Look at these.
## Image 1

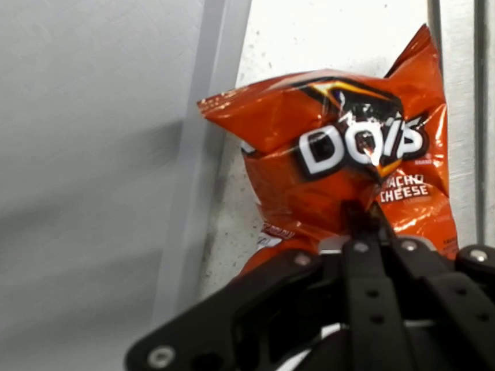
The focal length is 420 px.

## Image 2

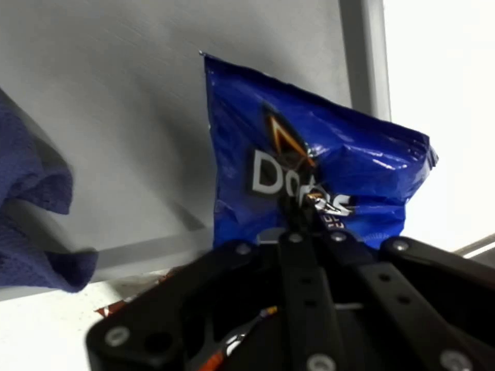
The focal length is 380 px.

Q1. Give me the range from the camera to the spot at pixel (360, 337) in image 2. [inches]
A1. Roughly 3.4in.

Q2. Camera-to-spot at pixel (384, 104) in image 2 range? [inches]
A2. Roughly 9.4in.

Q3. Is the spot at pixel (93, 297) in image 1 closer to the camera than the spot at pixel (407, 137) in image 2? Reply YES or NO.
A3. NO.

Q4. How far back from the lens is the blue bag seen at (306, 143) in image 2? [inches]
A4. Roughly 6.0in.

